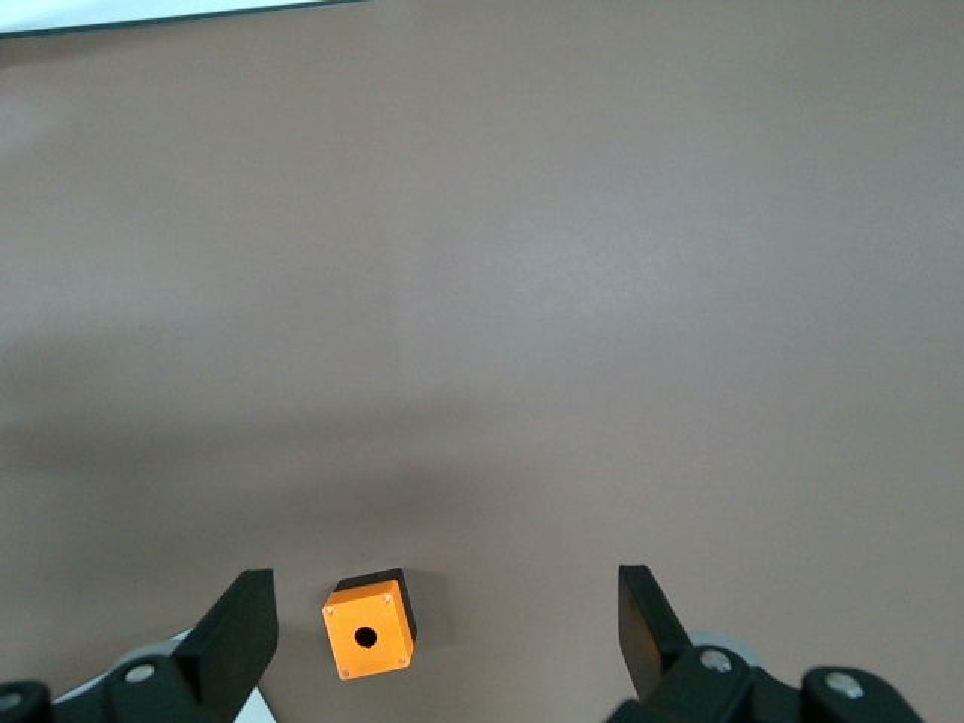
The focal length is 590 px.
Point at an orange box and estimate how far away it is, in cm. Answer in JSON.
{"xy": [369, 621], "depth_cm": 57.6}
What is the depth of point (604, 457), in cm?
62.4
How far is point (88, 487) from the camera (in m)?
0.643
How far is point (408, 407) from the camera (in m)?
0.626
